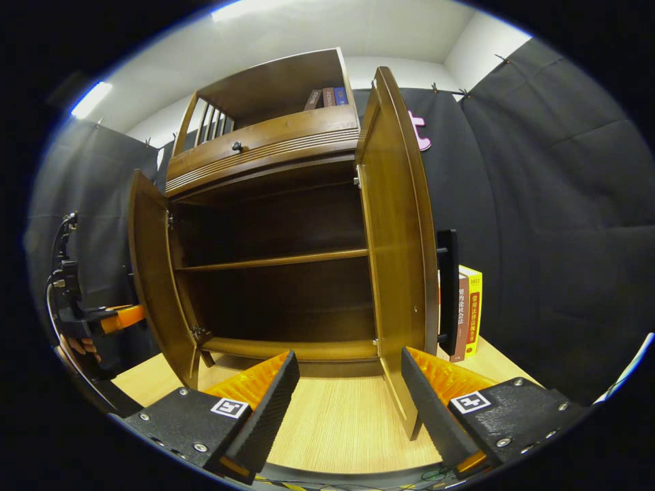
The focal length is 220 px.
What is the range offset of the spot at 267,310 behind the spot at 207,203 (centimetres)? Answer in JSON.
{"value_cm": 20.6}
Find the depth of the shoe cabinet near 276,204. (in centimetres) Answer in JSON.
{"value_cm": 87.9}
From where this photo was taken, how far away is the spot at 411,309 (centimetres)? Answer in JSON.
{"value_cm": 18.5}
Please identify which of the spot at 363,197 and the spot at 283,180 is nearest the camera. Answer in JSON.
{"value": "spot at 363,197"}
